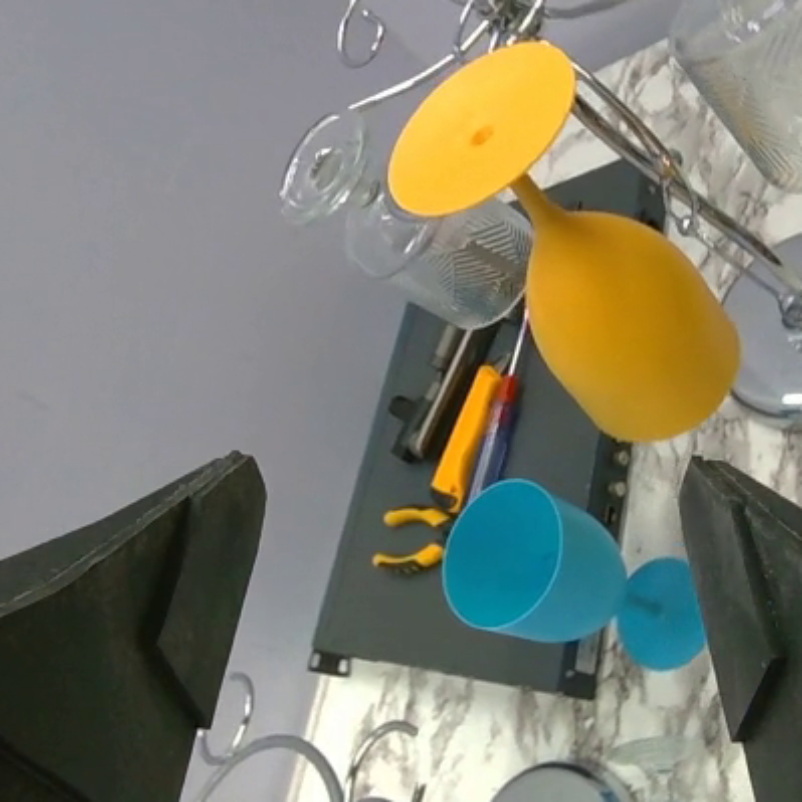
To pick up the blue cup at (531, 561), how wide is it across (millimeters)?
around 101 mm

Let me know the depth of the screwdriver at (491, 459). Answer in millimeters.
around 623 mm

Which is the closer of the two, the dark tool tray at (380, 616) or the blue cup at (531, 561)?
the blue cup

